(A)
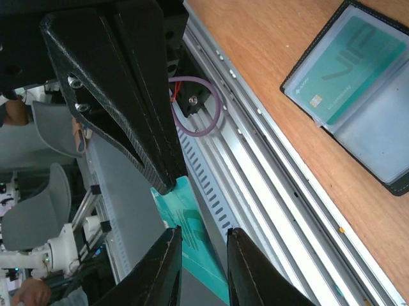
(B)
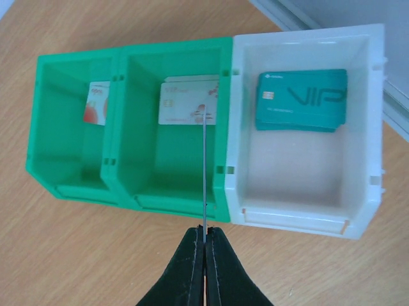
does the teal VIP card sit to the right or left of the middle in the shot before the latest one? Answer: right
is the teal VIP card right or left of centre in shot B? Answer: right
